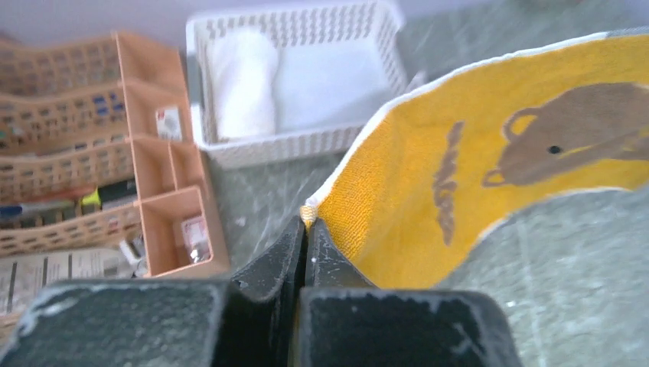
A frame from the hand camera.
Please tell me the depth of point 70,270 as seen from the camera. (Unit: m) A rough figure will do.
0.37 m, roughly.
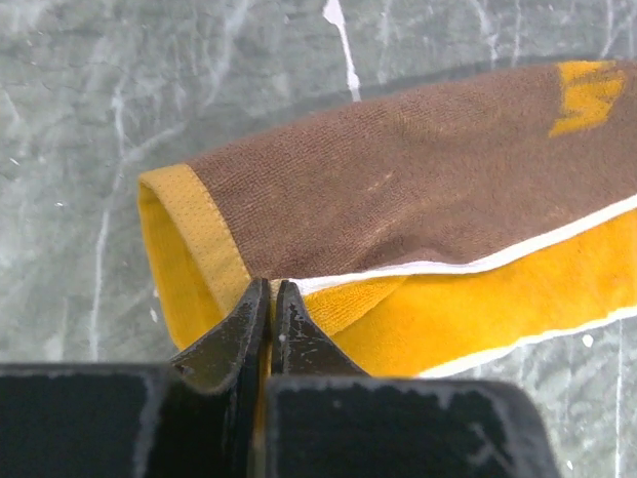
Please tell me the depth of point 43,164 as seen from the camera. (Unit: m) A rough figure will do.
0.16 m, roughly.
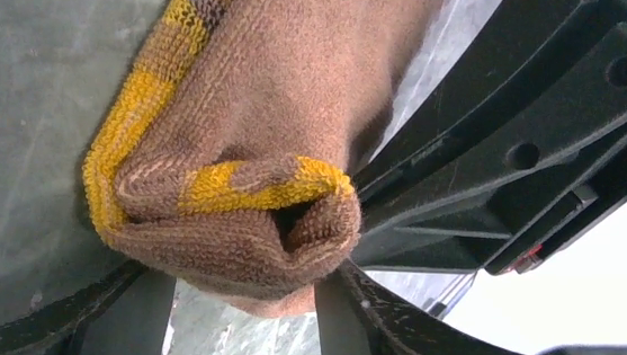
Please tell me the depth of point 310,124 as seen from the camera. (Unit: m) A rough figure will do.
0.14 m, roughly.
